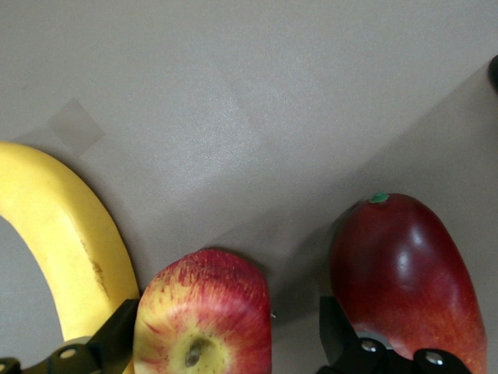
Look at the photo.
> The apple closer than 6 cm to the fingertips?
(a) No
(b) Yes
(b) Yes
